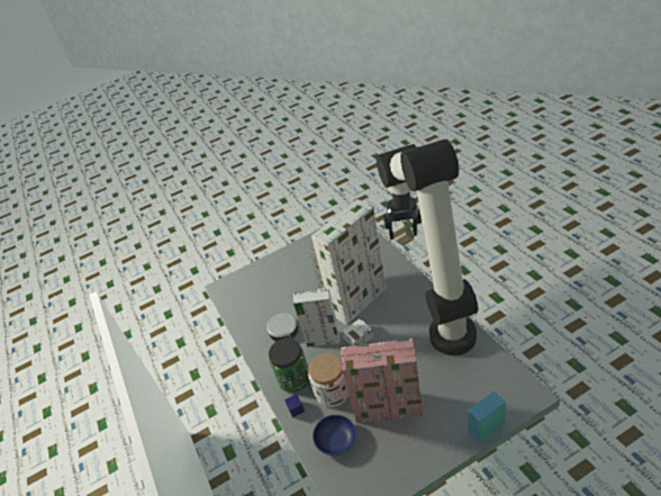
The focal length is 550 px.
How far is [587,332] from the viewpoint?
216.3 cm

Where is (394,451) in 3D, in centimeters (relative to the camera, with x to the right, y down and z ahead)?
(14.2, 45.6, 125.2)

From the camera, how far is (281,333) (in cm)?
151.0

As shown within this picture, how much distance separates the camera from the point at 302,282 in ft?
5.538

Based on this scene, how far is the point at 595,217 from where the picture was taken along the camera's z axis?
2.604 metres

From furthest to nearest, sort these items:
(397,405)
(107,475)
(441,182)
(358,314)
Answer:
(107,475), (358,314), (397,405), (441,182)

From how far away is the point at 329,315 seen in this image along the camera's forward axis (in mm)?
1419

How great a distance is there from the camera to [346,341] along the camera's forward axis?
4.900 feet

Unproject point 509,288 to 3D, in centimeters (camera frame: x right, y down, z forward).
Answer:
(75.5, 17.1, 238.2)

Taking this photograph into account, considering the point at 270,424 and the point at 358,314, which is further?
the point at 270,424

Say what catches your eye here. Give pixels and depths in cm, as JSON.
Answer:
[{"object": "bowl", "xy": [334, 434], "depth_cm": 130.0}, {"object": "box", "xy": [358, 333], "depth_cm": 146.8}]

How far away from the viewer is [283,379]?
1.364 m

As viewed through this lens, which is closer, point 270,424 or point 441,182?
point 441,182

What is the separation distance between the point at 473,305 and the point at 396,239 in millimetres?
375

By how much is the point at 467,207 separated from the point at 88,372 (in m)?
1.959

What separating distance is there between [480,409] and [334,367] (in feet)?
1.100

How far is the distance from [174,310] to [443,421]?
5.477 ft

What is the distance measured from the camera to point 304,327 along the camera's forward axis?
57.10 inches
